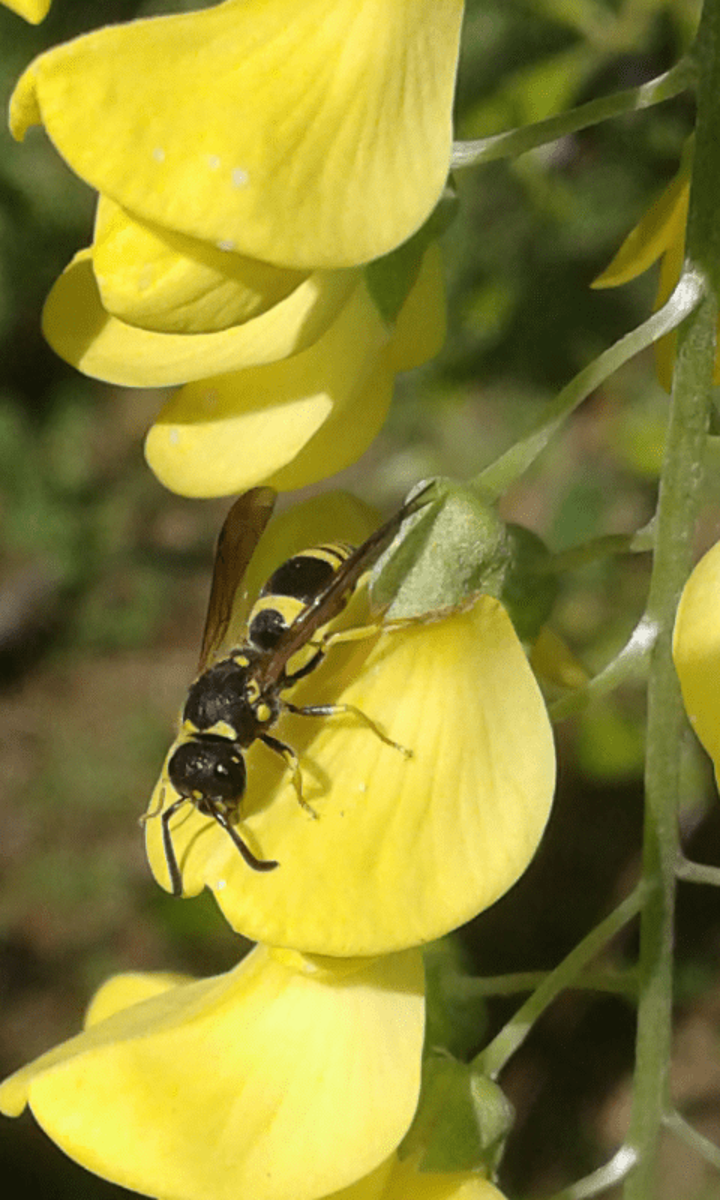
From the viewpoint of this photo, the green stem @ (575, 119) is 107 millimeters away.
From the viewpoint of this photo, the yellow flower @ (375, 794) is 104 millimeters away.
From the viewpoint of this photo, the spot at (702, 317) is 110 millimeters away.
